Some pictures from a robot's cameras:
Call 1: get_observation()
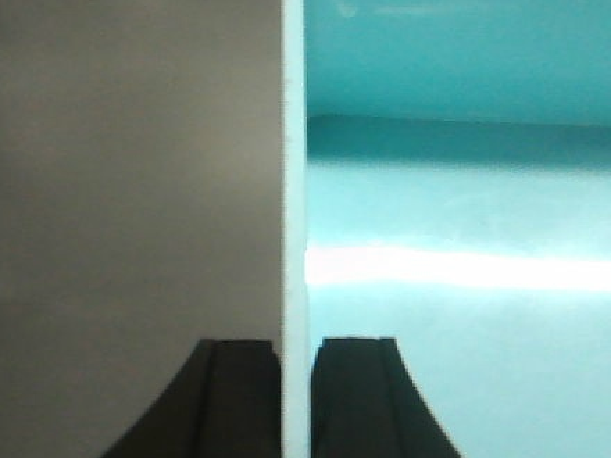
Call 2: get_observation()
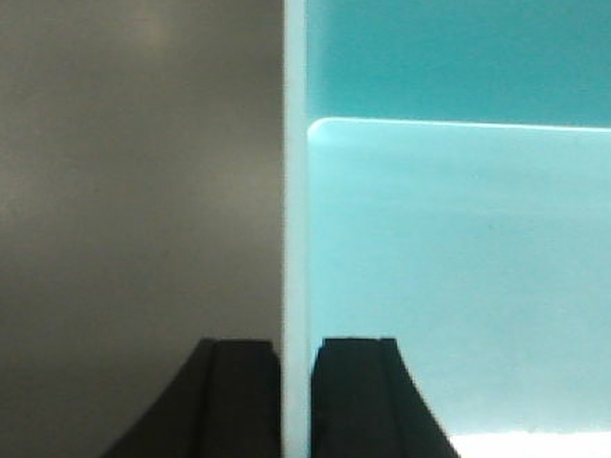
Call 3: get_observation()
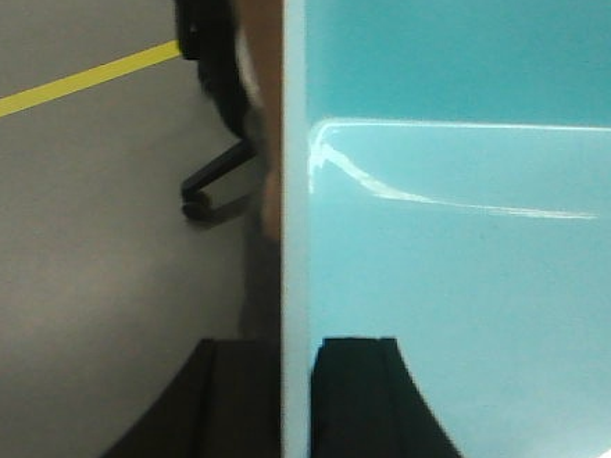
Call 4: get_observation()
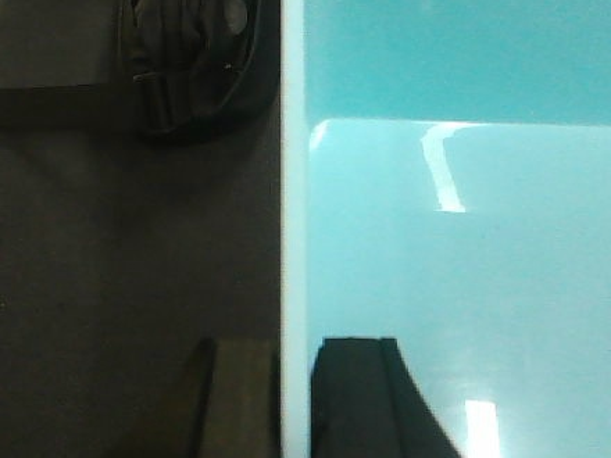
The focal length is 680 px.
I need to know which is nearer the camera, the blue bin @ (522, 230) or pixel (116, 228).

blue bin @ (522, 230)

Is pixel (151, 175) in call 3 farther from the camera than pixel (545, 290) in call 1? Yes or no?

yes

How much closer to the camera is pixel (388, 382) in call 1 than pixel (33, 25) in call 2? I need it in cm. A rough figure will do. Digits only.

167

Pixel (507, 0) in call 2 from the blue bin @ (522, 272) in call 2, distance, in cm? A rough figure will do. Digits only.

8

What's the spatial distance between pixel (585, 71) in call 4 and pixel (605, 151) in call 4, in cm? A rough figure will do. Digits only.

3

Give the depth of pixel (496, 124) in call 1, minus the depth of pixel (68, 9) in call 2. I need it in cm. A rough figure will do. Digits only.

-149

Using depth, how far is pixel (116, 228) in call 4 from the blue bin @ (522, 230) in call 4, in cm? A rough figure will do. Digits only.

34

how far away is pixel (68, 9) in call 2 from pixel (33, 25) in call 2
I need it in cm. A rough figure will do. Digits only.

11

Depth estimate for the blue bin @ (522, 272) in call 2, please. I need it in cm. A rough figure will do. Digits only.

21

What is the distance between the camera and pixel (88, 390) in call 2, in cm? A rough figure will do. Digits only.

129

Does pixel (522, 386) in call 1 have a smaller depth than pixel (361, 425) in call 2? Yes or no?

no

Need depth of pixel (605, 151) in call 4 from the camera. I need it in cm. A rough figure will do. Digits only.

22

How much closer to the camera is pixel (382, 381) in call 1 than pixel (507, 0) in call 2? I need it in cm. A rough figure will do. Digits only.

11

